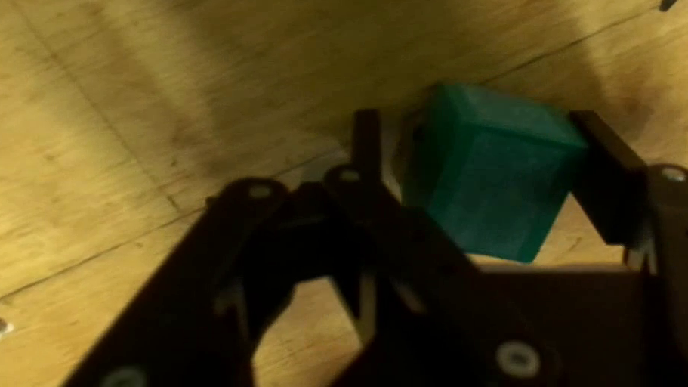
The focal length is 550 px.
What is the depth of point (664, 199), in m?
0.113
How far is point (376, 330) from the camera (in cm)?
8.8
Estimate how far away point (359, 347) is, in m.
0.194
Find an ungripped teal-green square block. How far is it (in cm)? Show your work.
Pixel: (506, 186)
Edge pixels: (405, 149), (566, 196)
Size in pixels = √((566 − 405)² + (196 − 149)²) = 168 px
Physical size ≈ 4.6 cm
Depth = focal length × physical size / size in pixels = 550 × 4.6 / 168 = 15.1 cm
